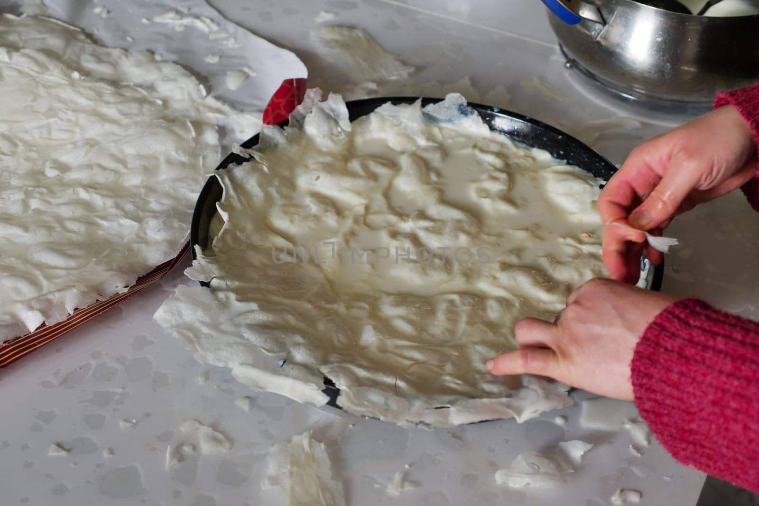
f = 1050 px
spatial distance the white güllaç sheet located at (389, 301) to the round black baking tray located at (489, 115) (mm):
215
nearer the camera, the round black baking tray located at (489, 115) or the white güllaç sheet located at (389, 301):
white güllaç sheet
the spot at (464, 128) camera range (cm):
87
